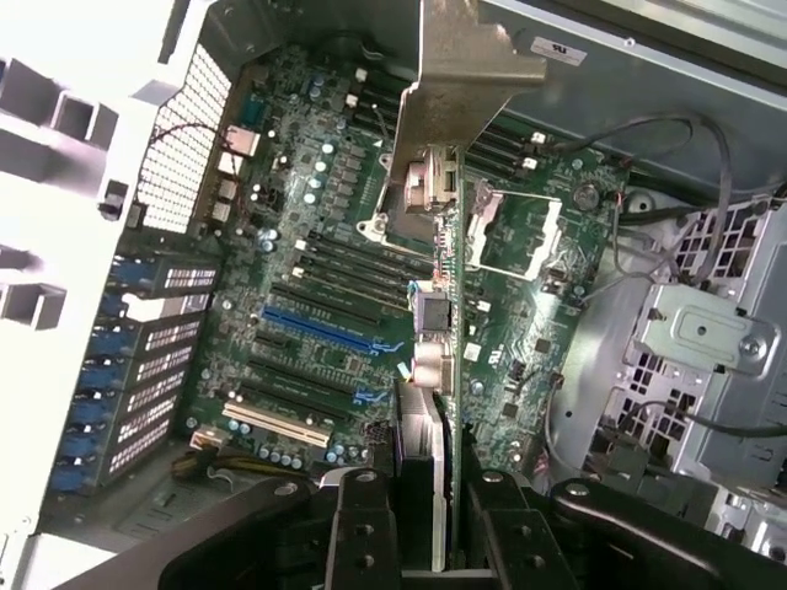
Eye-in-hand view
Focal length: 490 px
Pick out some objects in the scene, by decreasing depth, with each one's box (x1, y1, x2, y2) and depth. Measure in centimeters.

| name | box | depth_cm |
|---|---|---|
| black cable | [627, 170, 718, 206] | 40.4 |
| black cable | [619, 206, 701, 226] | 39.8 |
| green motherboard | [178, 47, 627, 474] | 38.7 |
| black cable | [582, 221, 697, 304] | 38.1 |
| black cable | [171, 445, 307, 479] | 32.5 |
| black cable | [617, 401, 787, 439] | 31.6 |

